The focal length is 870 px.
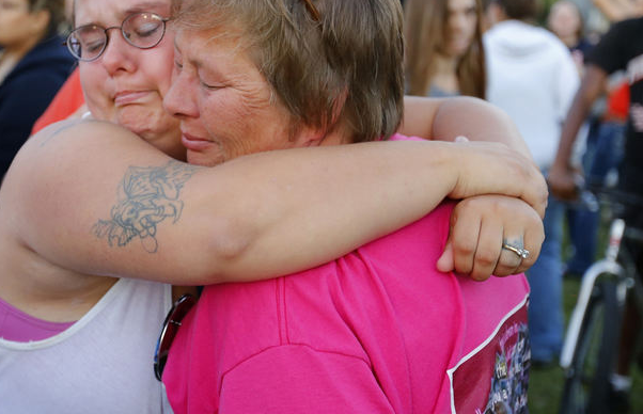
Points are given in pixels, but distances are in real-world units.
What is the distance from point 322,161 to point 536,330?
5.80 m

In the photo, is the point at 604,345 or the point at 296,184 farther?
the point at 604,345

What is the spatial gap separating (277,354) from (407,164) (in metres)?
0.37

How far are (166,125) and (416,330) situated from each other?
0.66 m

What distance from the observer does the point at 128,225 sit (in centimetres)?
126

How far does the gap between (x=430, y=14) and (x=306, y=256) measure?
3.91 m

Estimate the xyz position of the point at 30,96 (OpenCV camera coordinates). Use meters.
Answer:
(-1.11, -0.42, 3.25)

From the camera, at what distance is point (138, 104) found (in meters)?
1.63

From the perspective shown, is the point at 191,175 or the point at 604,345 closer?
the point at 191,175

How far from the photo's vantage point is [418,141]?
1.40 metres

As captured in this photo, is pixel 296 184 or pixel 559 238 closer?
pixel 296 184

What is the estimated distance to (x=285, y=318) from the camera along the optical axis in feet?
3.80

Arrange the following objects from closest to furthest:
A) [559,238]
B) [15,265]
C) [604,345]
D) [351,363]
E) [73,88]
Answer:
[351,363] → [15,265] → [73,88] → [604,345] → [559,238]

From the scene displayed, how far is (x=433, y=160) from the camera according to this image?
135 centimetres

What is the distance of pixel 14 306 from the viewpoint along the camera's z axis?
1.48 metres

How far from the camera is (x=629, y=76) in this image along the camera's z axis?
218 inches

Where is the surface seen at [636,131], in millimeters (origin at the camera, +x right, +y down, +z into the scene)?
(1939, -468, 5558)

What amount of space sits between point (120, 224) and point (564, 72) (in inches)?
247

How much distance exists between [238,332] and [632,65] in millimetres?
4849

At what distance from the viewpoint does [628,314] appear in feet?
18.7

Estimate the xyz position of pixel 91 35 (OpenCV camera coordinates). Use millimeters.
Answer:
(-443, -330, 1652)

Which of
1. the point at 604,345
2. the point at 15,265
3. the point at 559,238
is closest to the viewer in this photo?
the point at 15,265

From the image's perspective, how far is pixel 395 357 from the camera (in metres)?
1.20
